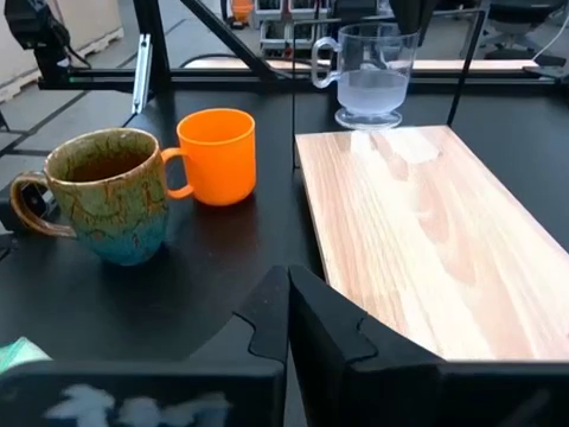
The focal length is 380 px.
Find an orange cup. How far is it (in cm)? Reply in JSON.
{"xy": [216, 131], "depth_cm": 45.6}
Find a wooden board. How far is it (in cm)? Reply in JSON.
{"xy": [442, 256], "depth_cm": 31.8}
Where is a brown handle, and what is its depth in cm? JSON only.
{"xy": [55, 230], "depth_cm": 38.2}
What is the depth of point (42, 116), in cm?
272.7
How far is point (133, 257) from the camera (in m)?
0.371
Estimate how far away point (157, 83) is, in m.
0.747
